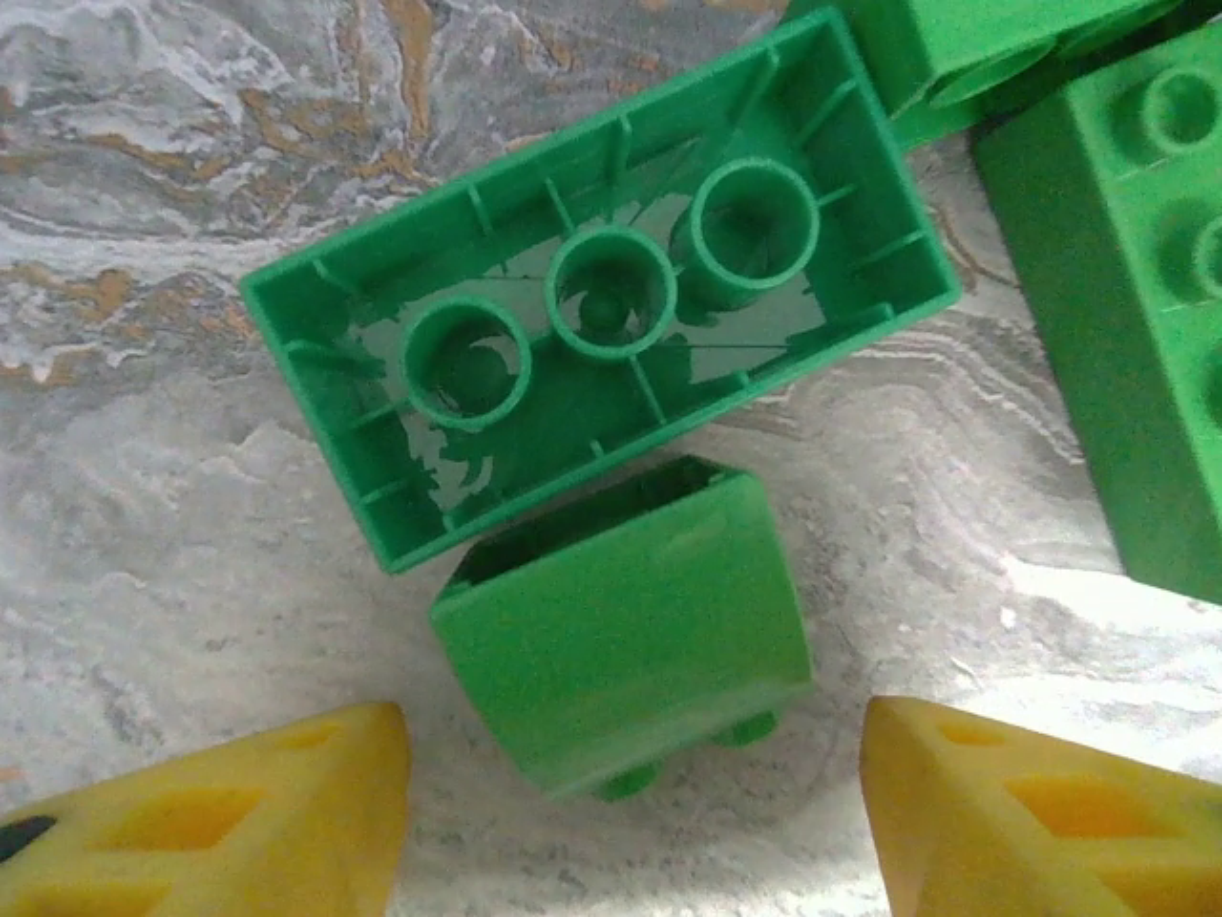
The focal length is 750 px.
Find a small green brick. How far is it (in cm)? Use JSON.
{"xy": [621, 648], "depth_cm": 6.9}
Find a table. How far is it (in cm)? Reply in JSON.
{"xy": [155, 574], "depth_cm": 9.4}
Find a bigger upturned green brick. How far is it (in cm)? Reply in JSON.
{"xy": [611, 297], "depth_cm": 9.4}
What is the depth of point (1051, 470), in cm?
10.1
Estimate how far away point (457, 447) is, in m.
0.094
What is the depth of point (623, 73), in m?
0.094
